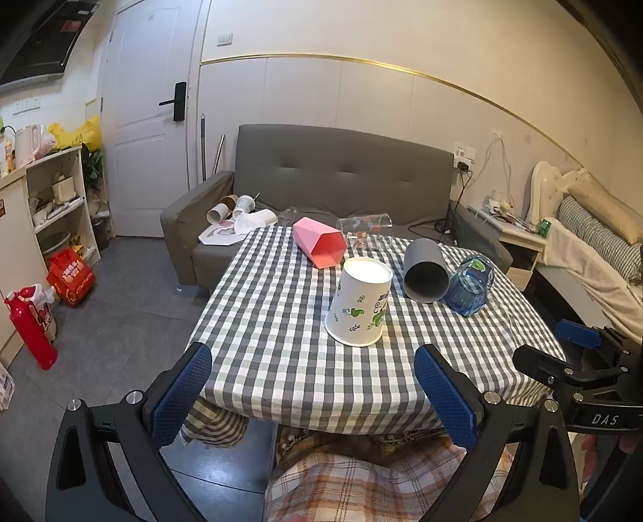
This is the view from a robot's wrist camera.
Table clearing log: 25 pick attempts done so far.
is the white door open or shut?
The white door is shut.
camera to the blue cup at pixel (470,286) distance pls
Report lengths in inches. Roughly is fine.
12 in
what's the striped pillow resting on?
The striped pillow is on the bed at the right.
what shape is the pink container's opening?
Hexagonal
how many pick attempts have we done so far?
We've done 25 pick attempts so far.
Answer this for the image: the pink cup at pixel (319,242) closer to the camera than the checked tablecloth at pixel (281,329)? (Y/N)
N
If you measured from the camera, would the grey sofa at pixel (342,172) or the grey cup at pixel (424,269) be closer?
The grey cup
